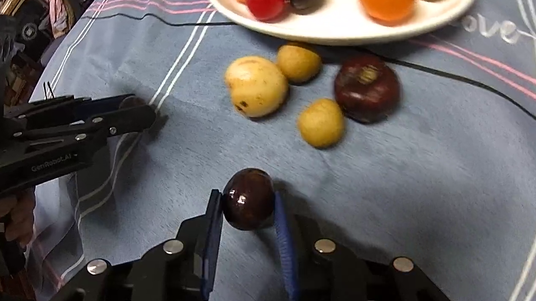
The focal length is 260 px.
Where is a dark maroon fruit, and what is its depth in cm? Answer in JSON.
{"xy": [247, 194], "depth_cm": 11.7}
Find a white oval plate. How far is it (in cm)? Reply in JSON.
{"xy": [341, 22], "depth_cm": 17.3}
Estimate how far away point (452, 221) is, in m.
0.097
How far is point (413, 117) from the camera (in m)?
0.129
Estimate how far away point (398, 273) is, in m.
0.060
